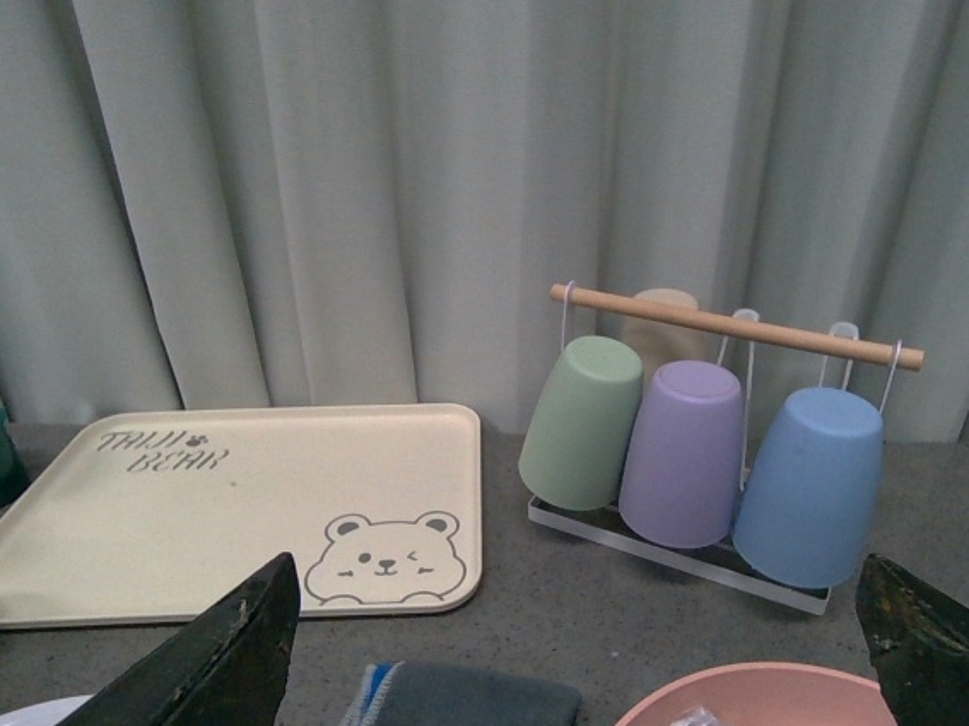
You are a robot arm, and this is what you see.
lateral correction for the cup rack @ (x=718, y=562): Right by 14 centimeters.
the cup rack @ (x=718, y=562) forward distance from tips along the tool axis: 29 centimeters.
